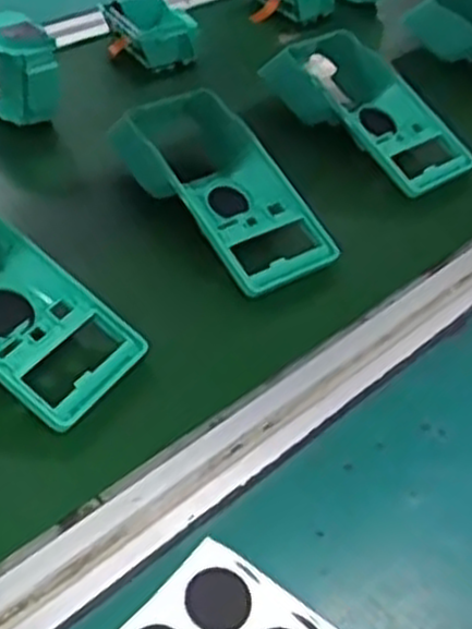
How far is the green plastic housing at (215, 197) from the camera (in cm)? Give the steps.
Opposite edges: (145, 104), (307, 275)
Physical span: about 17.0 cm
Span in pixels = sqrt((307 - 145)^2 + (275 - 104)^2) = 236 px
Focal length: about 850 px
Distance from the camera = focal length * physical span / span in pixels = 850 * 17.0 / 236 = 61.2 cm
